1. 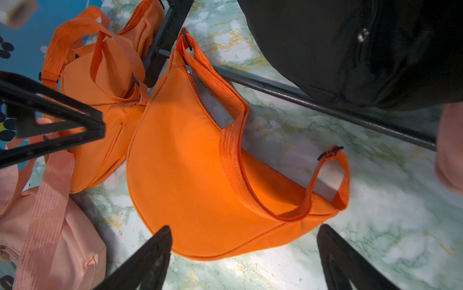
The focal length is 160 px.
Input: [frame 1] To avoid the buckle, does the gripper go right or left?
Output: Left
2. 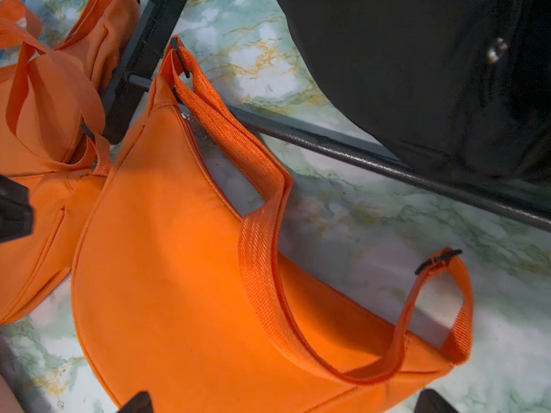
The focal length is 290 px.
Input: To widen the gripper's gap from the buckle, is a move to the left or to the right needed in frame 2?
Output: Left
